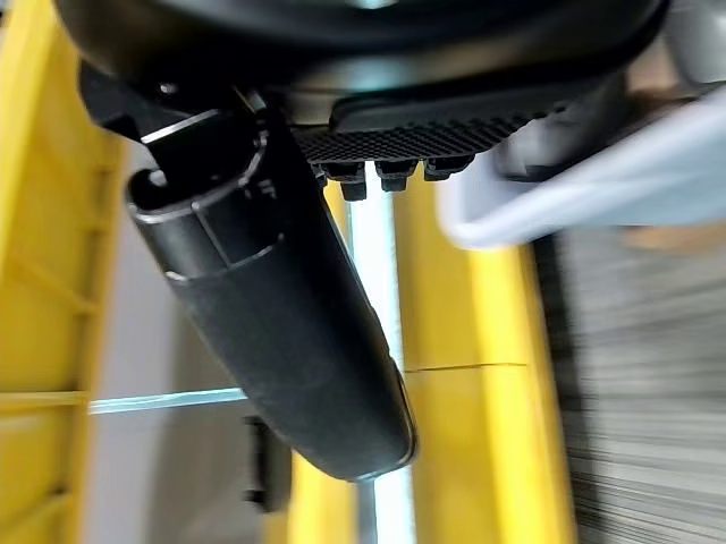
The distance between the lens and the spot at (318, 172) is 113mm.
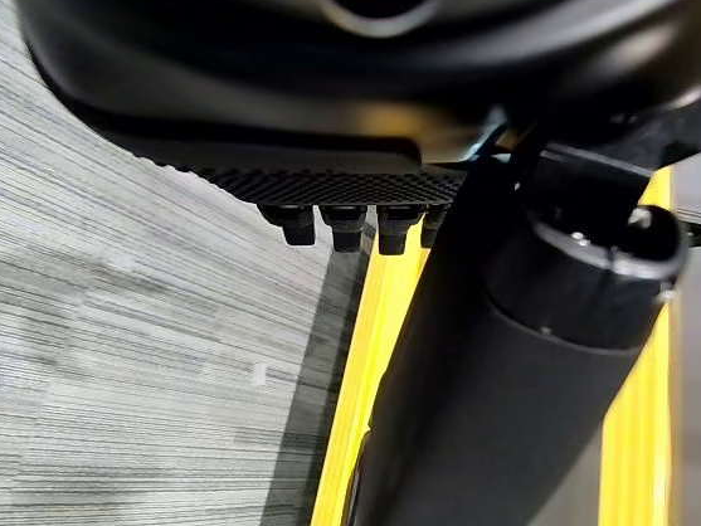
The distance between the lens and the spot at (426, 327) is 75mm.
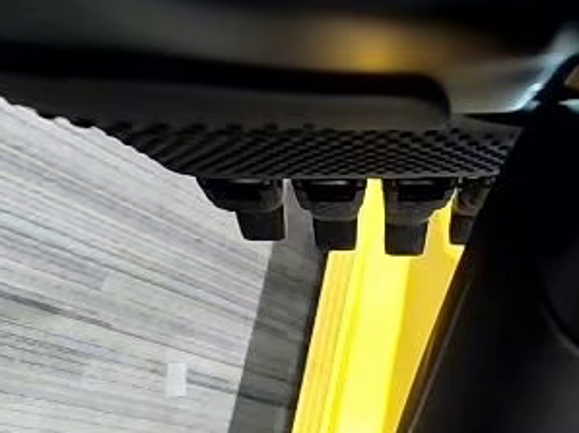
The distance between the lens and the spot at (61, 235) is 648mm.
